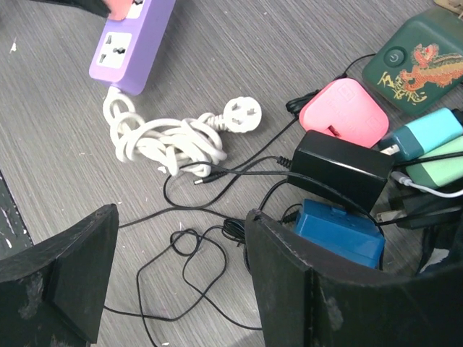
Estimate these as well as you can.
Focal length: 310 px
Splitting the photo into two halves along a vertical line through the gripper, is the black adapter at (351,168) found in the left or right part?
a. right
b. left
a
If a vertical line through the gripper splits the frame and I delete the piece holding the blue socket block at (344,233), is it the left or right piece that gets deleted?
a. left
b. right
b
